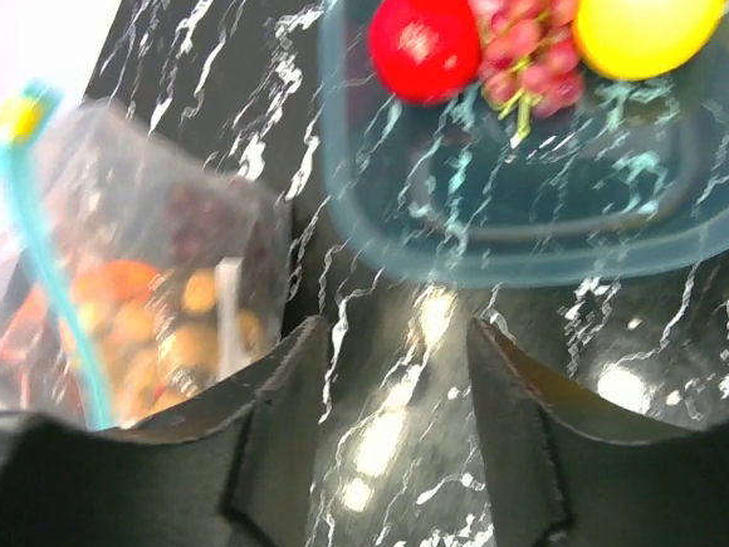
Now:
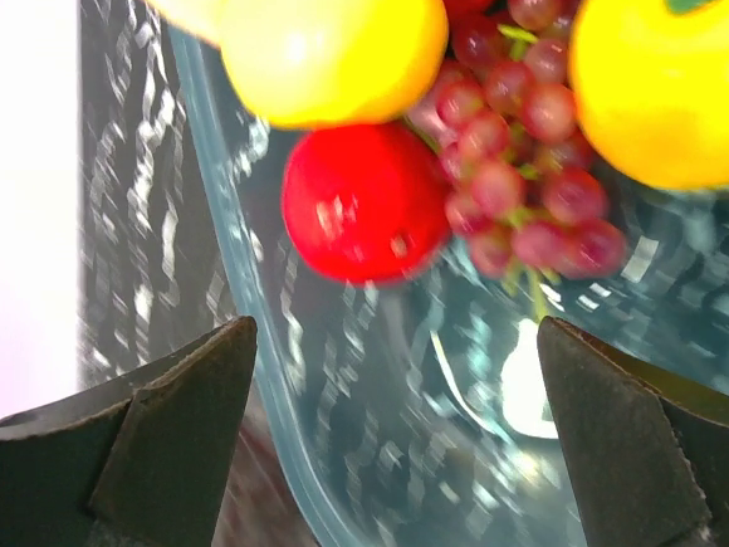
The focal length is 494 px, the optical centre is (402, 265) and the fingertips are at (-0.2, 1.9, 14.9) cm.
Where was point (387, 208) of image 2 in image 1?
[450, 38]
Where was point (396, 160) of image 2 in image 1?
[463, 14]
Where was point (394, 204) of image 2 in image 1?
[455, 37]
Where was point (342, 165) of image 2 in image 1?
[430, 4]
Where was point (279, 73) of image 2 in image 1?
out of view
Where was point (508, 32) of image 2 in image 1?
out of view
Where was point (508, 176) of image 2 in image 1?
[533, 31]
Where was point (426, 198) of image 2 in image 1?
[472, 43]
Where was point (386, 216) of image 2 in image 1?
[448, 44]
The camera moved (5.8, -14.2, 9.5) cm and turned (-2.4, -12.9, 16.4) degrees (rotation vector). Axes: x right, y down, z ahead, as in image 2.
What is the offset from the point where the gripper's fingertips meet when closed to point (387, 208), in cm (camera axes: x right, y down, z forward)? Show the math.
Match in image 1: (450, 38)
Lens distortion: small
Without the rotation = (450, 38) rotated by (2.4, 12.9, -16.4) degrees = (493, -16)
Shift in y = -16 - 208 = -224 px
Pixels from centre = -16 - 265 = -281 px
Depth = (focal length · move down - pixels from centre · move ahead) / shift = (494 · (-14.2) - (-281) · 9.5) / (-224) = (-7014.8 - (-2669.5)) / (-224) = -4345.3 / (-224) = 19.4 cm
Right of the camera = (x - centre x) · depth / focal length = (387 - 402) · 19.4 / 494 = -0.6 cm
Down from the camera = (y - centre y) · depth / focal length = (208 - 265) · 19.4 / 494 = -2.2 cm
Offset = (right, down, depth) - fingertips = (-0.6, -2.2, 19.4) - (-0.2, 1.9, 14.9) = (-0.4, -4.1, 4.5) cm
If I closed now, would that point be between the fingertips? no
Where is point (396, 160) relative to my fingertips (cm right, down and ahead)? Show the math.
Match in image 1: (463, 14)
Lens distortion: small
Without the rotation = (463, 14) rotated by (2.4, 12.9, -16.4) degrees = (499, -47)
Shift in y = -47 - 160 = -207 px
Pixels from centre = -47 - 265 = -312 px
Depth = (focal length · move down - pixels from centre · move ahead) / shift = (494 · (-14.2) - (-312) · 9.5) / (-207) = (-7014.8 - (-2964)) / (-207) = -4050.8 / (-207) = 19.6 cm
Right of the camera = (x - centre x) · depth / focal length = (396 - 402) · 19.6 / 494 = -0.2 cm
Down from the camera = (y - centre y) · depth / focal length = (160 - 265) · 19.6 / 494 = -4.2 cm
Offset = (right, down, depth) - fingertips = (-0.2, -4.2, 19.6) - (-0.2, 1.9, 14.9) = (0.0, -6.1, 4.7) cm
If I closed now, would that point be between the fingertips? no
